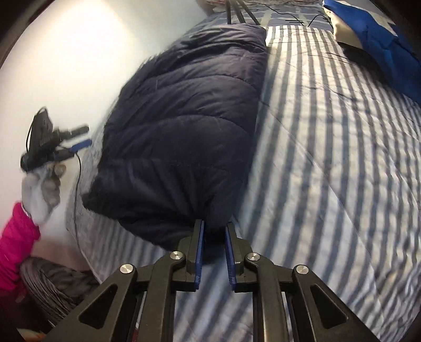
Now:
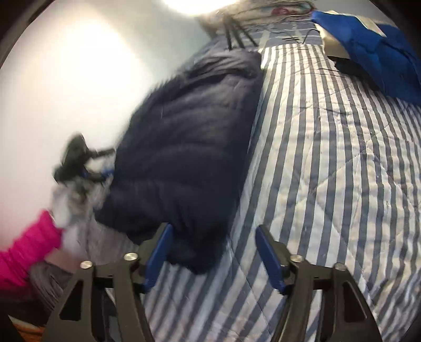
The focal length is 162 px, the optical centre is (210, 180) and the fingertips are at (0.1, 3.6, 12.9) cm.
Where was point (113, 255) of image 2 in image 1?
[104, 242]
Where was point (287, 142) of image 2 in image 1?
[298, 122]
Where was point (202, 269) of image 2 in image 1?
[209, 258]
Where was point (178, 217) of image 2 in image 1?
[185, 201]
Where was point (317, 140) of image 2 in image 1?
[329, 123]
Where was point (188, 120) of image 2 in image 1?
[189, 89]
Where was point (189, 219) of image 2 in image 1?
[196, 201]
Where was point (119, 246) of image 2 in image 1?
[110, 233]
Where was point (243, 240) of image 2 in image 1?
[253, 225]
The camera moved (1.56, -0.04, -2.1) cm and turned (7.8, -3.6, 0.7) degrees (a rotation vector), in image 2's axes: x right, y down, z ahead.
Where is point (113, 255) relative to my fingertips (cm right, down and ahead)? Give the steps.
Same point in image 1: (104, 242)
Lens distortion: too large to triangulate
Depth by eye ~ 20.6 cm
Right of the camera ~ -15.6 cm
Down from the camera ~ 12.0 cm
Offset = (right, down, depth) - fingertips = (-15.6, 12.0, 20.6) - (0.1, 3.6, 12.9) = (-15.7, 8.4, 7.7) cm
Between the fingers? no
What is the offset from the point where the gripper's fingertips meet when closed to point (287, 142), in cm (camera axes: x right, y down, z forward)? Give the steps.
Same point in image 1: (298, 122)
Lens distortion: too large to triangulate
Depth by eye ~ 18.1 cm
Right of the camera ~ 9.6 cm
Down from the camera ~ -4.7 cm
Offset = (right, down, depth) - fingertips = (9.6, -4.7, 18.1) - (0.1, 3.6, 12.9) = (9.5, -8.3, 5.2) cm
Between the fingers? no
